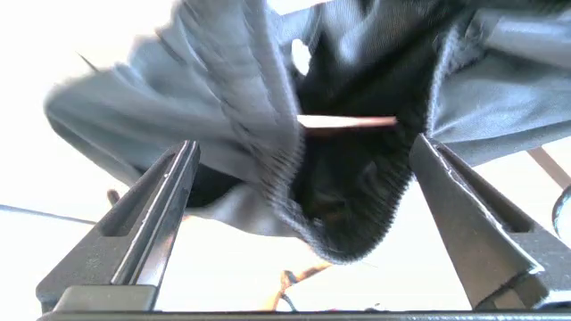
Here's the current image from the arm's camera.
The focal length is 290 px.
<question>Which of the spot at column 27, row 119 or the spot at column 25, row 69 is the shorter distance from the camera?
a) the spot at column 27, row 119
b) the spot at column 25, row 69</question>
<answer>b</answer>
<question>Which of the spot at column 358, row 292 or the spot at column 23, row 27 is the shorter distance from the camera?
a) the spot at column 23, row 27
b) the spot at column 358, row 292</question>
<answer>a</answer>
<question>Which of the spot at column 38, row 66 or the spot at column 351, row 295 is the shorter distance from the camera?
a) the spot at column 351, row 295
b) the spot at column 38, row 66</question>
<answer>b</answer>
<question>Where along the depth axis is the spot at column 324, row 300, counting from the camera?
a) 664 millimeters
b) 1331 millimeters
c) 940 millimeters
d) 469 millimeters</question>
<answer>c</answer>
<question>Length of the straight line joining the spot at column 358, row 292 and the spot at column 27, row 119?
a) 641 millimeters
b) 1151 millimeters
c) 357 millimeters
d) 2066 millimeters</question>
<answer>b</answer>
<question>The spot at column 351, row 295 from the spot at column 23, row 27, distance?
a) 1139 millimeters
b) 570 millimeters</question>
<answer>a</answer>
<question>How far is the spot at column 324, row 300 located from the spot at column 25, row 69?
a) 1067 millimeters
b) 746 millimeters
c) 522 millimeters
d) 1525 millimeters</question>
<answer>a</answer>
